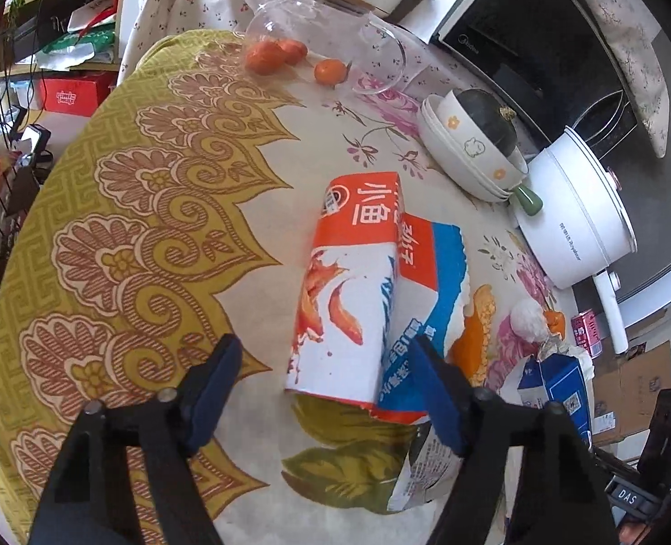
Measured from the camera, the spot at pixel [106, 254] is 11 centimeters away.
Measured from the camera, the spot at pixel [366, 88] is 32 centimeters away.
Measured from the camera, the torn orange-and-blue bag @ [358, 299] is 11 centimeters away.
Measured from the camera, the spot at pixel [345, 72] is 26 centimeters away.
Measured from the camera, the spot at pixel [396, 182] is 15 centimeters away.
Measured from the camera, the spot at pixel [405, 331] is 13 centimeters away.
